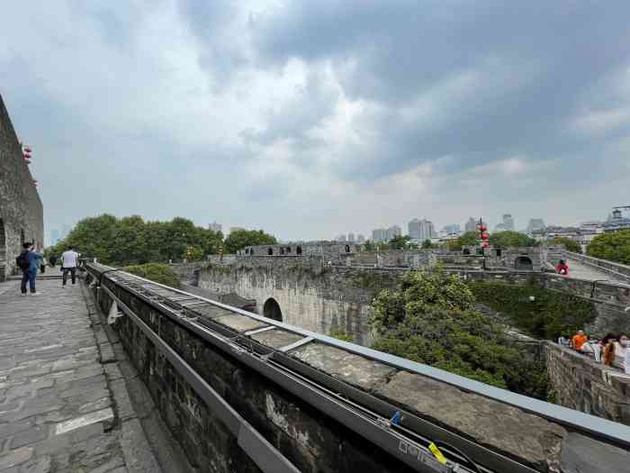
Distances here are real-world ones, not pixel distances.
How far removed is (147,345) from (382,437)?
9.66 feet

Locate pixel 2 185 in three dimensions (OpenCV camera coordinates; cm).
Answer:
(-1148, -188, 1060)

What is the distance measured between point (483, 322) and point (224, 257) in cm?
1996

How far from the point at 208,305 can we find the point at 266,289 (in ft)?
47.3

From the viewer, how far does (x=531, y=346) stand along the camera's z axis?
725cm

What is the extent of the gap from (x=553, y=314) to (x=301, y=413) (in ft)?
29.4

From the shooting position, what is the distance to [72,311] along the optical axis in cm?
638

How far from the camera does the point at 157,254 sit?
42656 mm

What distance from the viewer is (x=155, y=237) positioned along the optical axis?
140 feet

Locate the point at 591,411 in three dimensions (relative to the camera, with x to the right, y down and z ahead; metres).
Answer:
(4.68, 2.95, 4.89)

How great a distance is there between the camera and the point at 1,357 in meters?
3.73

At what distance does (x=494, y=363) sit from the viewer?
560 cm

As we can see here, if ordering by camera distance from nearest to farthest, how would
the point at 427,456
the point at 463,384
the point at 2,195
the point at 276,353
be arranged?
1. the point at 427,456
2. the point at 463,384
3. the point at 276,353
4. the point at 2,195

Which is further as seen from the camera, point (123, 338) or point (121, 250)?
point (121, 250)

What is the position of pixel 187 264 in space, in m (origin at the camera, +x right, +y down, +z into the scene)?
(-11.93, 2.61, 27.06)

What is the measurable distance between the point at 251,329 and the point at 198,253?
46.0m

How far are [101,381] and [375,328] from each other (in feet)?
22.4

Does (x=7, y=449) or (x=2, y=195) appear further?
(x=2, y=195)

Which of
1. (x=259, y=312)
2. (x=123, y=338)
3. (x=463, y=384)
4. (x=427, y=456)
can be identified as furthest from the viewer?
(x=259, y=312)

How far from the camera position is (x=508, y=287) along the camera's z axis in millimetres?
8359

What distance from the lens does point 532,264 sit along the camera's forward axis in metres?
12.4

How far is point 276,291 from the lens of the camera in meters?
15.8

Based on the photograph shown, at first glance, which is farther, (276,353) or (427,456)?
(276,353)
